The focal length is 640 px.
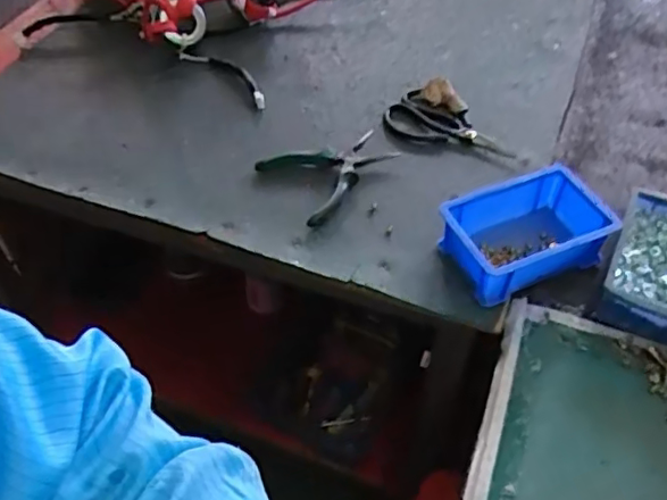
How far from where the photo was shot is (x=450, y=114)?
0.800m

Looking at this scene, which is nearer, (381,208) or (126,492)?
(126,492)

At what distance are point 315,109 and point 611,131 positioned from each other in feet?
1.200

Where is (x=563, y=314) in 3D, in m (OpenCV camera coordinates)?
(0.217, 0.061, 0.611)

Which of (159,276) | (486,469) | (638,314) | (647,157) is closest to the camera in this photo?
(486,469)

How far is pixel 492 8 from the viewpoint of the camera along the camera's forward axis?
1.004 m

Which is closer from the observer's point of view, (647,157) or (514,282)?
(514,282)

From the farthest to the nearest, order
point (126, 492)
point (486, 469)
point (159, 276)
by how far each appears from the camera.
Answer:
point (159, 276), point (486, 469), point (126, 492)

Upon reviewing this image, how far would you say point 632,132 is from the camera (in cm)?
79.3

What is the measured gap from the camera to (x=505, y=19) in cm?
98.3

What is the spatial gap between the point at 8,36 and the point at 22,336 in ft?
2.662

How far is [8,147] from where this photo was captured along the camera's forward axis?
0.762 m

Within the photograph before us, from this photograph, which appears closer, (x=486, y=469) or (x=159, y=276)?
(x=486, y=469)

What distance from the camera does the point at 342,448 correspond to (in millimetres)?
1015

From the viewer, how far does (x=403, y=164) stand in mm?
748

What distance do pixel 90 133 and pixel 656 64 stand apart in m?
0.755

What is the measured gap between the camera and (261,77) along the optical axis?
85.7cm

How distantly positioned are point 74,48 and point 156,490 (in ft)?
2.628

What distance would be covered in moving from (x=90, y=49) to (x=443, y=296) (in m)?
0.621

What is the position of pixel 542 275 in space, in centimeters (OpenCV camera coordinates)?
(19.9, 2.4, 61.4)

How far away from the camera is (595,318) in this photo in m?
0.607

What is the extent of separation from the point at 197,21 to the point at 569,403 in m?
0.672

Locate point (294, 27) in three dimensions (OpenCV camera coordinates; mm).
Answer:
(-57, -329, 953)
